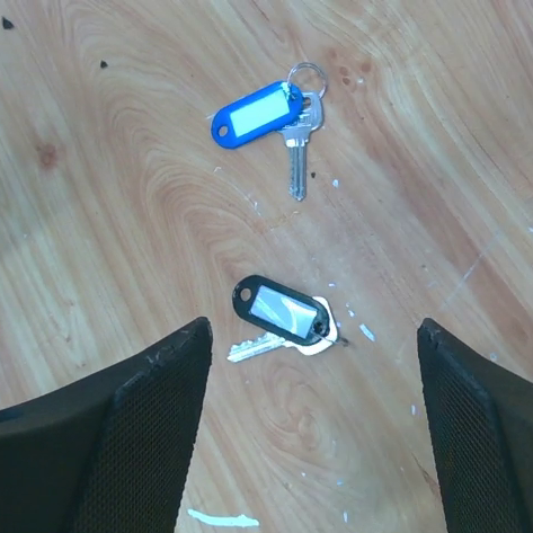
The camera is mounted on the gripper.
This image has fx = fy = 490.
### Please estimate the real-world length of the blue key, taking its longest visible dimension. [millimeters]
49

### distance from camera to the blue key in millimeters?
234

